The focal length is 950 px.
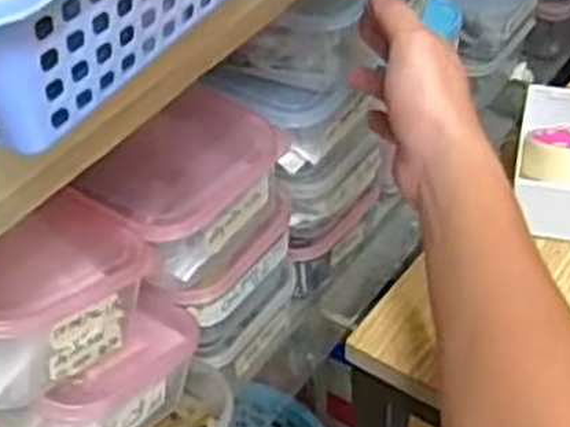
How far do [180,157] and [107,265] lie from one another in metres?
0.108

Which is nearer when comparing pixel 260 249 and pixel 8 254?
pixel 8 254

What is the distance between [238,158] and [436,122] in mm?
171

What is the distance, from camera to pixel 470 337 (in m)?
0.441

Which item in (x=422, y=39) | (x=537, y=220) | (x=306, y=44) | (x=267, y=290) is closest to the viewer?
(x=422, y=39)

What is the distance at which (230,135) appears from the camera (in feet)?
2.143

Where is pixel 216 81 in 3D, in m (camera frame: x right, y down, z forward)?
(-0.047, -0.092, 0.693)

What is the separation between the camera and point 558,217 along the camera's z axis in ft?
1.889

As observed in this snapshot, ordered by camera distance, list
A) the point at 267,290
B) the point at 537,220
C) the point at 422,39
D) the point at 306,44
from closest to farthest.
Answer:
the point at 422,39 < the point at 537,220 < the point at 306,44 < the point at 267,290

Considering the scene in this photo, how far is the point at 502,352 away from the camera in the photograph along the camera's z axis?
42.1 centimetres

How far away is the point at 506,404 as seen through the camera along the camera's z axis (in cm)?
40.7

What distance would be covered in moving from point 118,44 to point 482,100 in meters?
0.660

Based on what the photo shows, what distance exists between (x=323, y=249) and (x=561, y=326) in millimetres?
372

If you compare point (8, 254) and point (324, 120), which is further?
point (324, 120)

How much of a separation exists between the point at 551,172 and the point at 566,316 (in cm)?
18.1

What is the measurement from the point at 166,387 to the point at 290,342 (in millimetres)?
206

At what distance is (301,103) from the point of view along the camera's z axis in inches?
26.63

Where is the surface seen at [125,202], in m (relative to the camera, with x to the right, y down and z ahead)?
(-0.102, -0.006, 0.633)

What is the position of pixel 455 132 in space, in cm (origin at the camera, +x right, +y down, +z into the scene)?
(9.0, -4.3, 49.8)

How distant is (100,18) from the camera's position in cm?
32.7

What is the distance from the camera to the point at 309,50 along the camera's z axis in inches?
26.00

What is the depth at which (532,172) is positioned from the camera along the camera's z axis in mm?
585

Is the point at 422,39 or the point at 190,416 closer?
the point at 422,39
